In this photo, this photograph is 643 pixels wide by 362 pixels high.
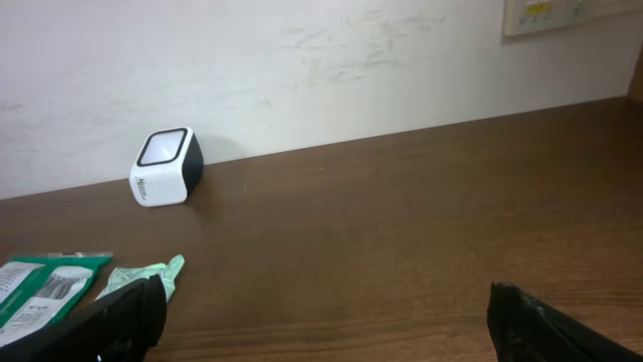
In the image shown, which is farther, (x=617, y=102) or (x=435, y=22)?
(x=617, y=102)

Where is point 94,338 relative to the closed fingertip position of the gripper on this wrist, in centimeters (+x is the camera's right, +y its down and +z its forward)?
(-4.9, 0.0, -2.4)

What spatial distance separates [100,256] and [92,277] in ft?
0.117

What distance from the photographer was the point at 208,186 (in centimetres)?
56.1

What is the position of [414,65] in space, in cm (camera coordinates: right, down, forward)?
(16.6, -19.7, 56.3)

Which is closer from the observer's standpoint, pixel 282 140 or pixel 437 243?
pixel 437 243

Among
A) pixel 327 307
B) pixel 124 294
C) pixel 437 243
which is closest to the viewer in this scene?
pixel 124 294

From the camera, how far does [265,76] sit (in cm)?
56.6

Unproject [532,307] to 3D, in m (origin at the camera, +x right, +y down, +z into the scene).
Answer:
(0.050, 0.029, 0.075)

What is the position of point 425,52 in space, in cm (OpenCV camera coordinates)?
(18.2, -21.6, 55.2)

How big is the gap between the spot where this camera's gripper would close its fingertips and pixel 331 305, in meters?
0.222

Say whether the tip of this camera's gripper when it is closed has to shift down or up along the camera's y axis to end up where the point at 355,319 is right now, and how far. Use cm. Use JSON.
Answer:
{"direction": "down", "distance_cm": 8.7}

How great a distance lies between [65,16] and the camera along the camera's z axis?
0.514m

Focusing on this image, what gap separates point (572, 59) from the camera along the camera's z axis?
22.19 inches

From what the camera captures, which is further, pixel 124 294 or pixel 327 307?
pixel 327 307

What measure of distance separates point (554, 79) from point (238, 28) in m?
0.559

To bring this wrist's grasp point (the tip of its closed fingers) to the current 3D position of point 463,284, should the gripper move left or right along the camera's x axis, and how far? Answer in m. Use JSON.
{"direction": "right", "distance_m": 0.133}

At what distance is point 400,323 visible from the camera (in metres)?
0.272

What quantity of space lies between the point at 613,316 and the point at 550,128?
14.85 inches

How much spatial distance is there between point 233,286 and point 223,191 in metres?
0.221

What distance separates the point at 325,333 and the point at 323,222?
0.157 meters

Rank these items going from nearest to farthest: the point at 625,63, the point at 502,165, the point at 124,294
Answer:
1. the point at 124,294
2. the point at 502,165
3. the point at 625,63

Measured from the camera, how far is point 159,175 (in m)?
0.503

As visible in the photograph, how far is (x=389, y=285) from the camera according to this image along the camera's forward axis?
309 mm

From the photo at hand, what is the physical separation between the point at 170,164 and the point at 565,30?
0.682 m

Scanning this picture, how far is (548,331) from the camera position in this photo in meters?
0.069

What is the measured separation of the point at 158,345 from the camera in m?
0.294
